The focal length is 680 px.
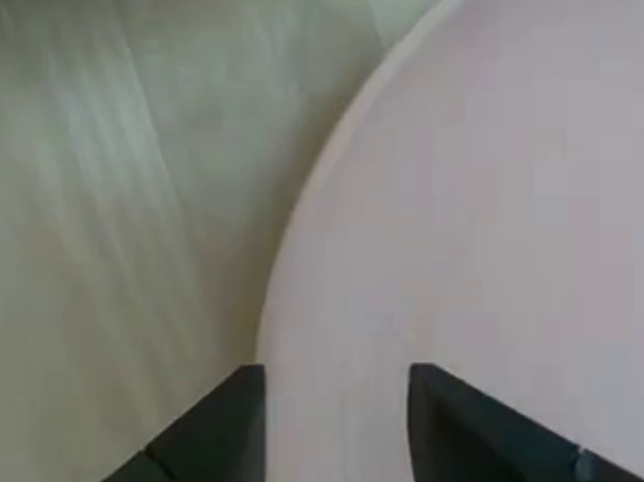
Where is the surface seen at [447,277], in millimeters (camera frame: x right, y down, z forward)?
(24, 7, 134)

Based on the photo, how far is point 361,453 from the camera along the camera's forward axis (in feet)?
0.428

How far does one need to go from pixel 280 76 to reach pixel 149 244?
0.039 m

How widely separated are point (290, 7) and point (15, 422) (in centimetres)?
9.0

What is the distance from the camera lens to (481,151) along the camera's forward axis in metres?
0.135

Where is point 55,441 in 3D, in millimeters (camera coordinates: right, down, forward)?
(-47, 36, 115)

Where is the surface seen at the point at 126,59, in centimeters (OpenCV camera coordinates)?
(-3.5, -3.2, 11.9)

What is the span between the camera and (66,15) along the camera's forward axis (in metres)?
0.116

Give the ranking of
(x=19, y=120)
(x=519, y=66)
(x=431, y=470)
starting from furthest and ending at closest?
1. (x=519, y=66)
2. (x=19, y=120)
3. (x=431, y=470)

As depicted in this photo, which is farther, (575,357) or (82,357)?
(575,357)

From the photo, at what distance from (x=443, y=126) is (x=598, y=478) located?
3.07 inches

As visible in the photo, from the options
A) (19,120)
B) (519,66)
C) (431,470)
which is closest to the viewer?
(431,470)

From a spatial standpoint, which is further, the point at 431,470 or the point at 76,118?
the point at 76,118

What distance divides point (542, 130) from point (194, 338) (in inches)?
3.12

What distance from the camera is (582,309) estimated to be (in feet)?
0.470

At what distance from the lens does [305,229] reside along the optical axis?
125 millimetres

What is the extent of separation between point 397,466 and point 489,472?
0.199ft

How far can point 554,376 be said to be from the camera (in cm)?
14.1

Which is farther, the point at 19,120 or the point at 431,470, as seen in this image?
the point at 19,120

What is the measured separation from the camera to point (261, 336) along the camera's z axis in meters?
0.124

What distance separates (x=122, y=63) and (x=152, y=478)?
0.079m

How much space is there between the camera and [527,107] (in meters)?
0.138

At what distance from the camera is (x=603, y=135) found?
0.143 metres
